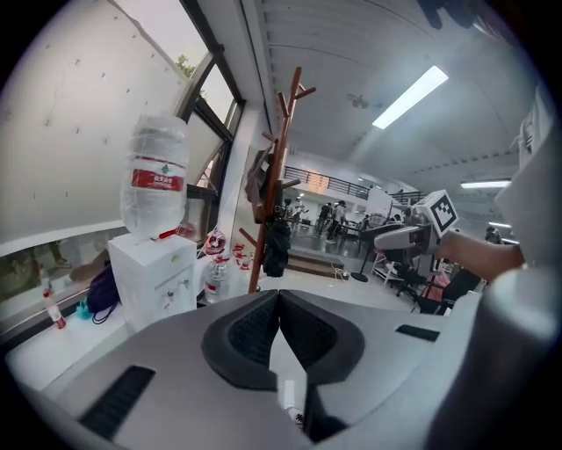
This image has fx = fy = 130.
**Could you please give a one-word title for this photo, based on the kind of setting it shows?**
Workspace

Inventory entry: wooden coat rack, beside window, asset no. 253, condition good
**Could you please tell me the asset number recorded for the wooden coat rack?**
The asset number recorded for the coat rack is 253.

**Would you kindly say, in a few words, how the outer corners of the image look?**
Dark, with rounded vignetting

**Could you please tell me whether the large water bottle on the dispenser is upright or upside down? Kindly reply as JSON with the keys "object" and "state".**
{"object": "water bottle", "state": "upside down"}

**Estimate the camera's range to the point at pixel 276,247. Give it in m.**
approx. 0.422 m

